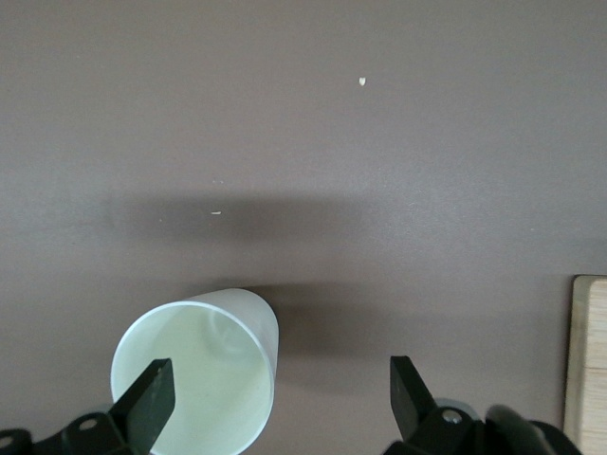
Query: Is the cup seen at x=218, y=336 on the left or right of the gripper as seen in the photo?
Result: left
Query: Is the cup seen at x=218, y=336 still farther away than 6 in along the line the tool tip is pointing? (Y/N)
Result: N
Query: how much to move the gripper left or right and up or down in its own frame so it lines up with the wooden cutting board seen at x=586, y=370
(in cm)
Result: 17.6 to the right and 2.9 down
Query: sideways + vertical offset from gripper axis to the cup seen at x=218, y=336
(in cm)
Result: 4.7 to the left and 2.3 down
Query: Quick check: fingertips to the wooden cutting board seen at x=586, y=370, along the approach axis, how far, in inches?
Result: 1.8
